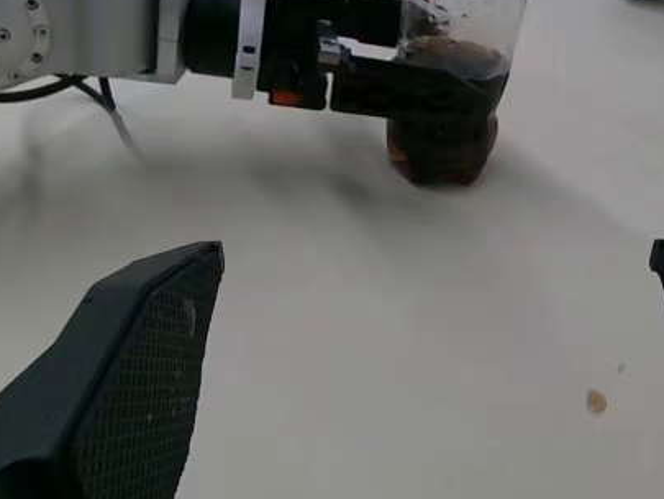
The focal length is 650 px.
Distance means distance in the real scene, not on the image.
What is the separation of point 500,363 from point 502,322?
22 millimetres

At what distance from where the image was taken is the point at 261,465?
20.8 centimetres

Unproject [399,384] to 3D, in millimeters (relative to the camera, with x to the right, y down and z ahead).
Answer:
(24, 48, 234)

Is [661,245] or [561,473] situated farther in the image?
[561,473]

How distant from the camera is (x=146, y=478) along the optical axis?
0.248 feet

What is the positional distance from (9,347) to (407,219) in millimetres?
175

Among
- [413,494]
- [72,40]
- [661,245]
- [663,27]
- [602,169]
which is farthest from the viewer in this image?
[663,27]

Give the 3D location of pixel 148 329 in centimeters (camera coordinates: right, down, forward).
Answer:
(-2.1, 0.9, 7.7)

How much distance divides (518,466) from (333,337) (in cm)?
8.1

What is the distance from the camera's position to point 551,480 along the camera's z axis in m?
0.207

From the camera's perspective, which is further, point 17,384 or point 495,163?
point 495,163

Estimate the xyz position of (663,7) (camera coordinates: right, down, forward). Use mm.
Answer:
(316, -230, 579)

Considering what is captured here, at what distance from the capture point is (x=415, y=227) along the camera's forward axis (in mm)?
306

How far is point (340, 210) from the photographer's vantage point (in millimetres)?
313

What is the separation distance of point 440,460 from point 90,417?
0.546 feet

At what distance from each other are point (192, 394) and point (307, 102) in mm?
231

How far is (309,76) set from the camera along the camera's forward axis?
29.8cm

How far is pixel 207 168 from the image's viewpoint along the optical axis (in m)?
0.336

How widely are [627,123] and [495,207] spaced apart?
142mm

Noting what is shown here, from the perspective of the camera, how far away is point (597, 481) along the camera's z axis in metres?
0.207

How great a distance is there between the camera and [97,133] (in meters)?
0.359

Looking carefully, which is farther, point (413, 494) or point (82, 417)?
point (413, 494)

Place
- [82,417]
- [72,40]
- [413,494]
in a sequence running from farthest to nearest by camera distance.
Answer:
[72,40] > [413,494] > [82,417]
